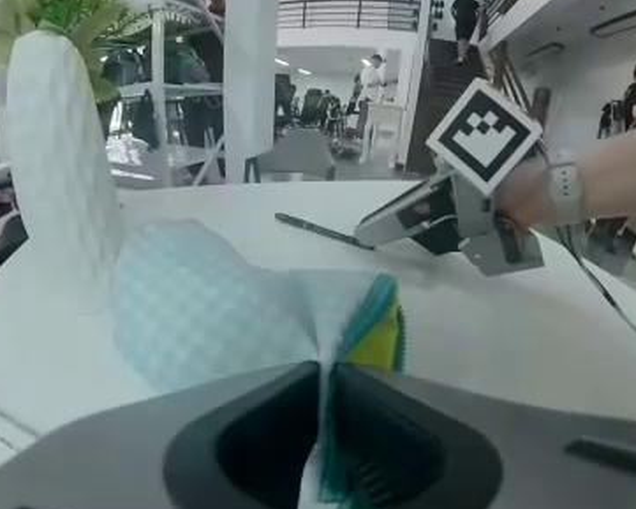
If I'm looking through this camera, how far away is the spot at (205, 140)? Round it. Looks like 69 in.
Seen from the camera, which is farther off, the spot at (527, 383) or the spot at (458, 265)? It's the spot at (458, 265).
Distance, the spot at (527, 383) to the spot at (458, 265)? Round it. ~7 in
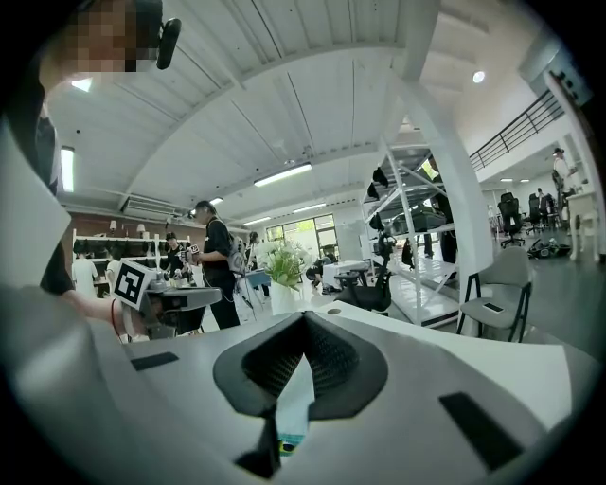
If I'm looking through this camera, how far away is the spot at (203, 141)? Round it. Looks like 66 in.
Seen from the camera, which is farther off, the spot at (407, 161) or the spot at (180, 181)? It's the spot at (180, 181).
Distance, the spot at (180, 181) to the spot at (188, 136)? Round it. ~54 in
